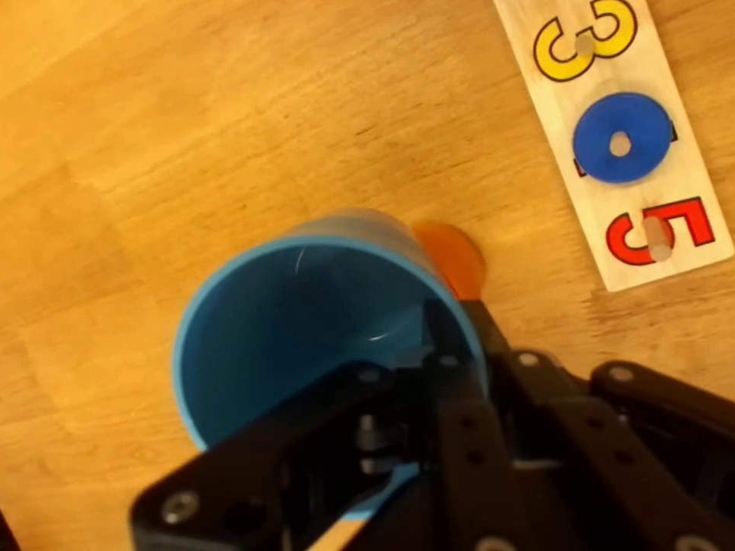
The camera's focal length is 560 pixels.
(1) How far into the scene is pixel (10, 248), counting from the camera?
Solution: Around 43.5 centimetres.
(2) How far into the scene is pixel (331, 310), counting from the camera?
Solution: Around 21.5 centimetres.
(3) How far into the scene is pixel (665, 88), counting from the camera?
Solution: Around 23.6 centimetres.
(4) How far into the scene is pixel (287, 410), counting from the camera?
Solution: Around 10.7 centimetres.
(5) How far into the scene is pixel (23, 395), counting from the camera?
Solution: Around 48.3 centimetres.
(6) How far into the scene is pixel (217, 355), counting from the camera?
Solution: Around 16.1 centimetres.
